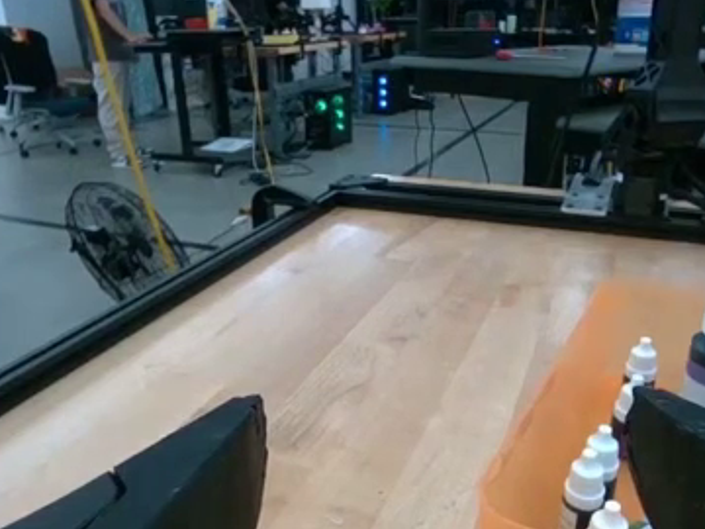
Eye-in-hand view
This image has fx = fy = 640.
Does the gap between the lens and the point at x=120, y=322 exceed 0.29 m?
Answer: Yes.
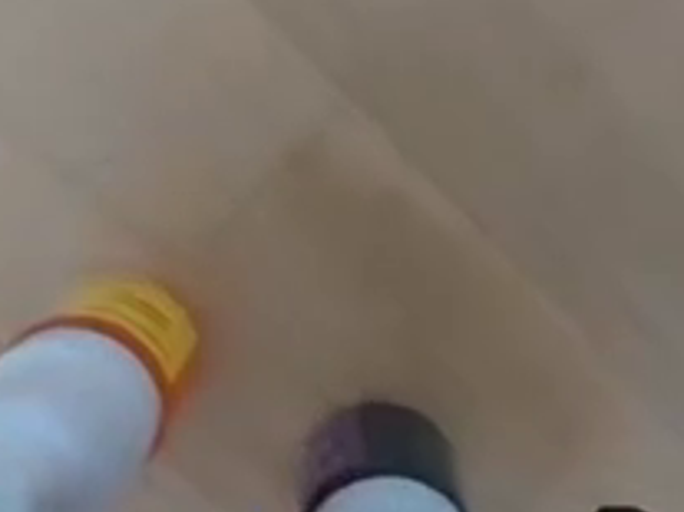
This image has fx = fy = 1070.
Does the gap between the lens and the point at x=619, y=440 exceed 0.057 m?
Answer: Yes.
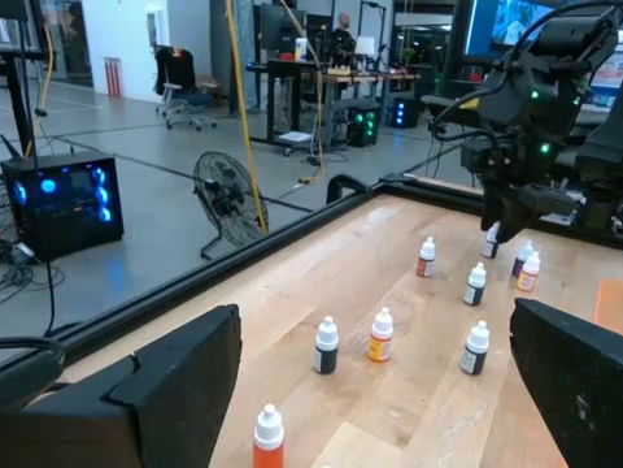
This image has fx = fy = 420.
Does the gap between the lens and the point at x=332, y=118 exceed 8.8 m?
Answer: No.
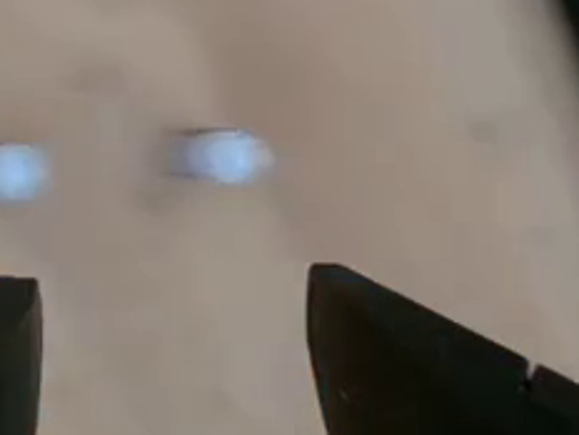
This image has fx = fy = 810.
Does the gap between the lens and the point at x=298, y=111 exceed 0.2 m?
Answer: Yes.
